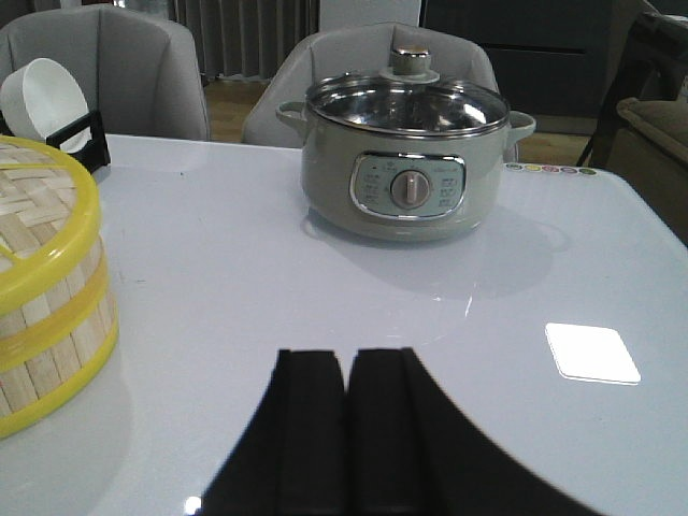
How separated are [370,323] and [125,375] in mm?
214

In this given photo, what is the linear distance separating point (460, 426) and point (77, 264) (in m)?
0.343

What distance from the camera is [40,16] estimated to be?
97.0cm

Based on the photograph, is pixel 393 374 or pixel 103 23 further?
pixel 103 23

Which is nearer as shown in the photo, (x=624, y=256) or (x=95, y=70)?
(x=624, y=256)

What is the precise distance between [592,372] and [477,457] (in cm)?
43.3

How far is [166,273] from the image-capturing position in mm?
553

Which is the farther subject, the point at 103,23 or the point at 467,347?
the point at 103,23

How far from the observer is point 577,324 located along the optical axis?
20.11 inches

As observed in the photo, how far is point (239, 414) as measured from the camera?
1.316 feet

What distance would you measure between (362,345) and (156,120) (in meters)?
0.690

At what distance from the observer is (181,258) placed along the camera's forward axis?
0.577 m

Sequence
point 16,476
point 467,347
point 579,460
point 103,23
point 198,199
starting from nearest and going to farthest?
point 16,476 → point 579,460 → point 467,347 → point 198,199 → point 103,23

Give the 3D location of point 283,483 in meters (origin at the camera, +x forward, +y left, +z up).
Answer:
(0.074, 0.008, -0.033)

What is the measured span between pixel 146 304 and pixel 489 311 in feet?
1.085

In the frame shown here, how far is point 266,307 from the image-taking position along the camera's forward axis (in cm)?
51.0

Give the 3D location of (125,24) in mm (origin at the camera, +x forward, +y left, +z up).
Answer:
(967, 390, 400)

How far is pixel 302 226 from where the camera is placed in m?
0.649

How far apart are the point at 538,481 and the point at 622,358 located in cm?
46.4

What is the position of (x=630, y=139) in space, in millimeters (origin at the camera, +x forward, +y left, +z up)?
(1530, -830, 304)

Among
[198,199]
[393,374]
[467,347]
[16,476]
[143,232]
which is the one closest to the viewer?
[393,374]

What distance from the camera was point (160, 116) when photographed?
0.958 m

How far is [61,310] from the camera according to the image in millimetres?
376
